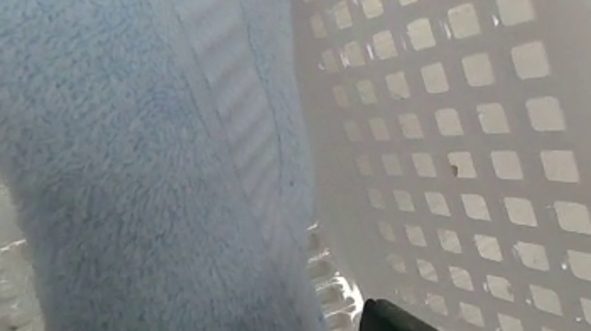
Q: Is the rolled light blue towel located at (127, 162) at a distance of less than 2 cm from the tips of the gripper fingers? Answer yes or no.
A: no
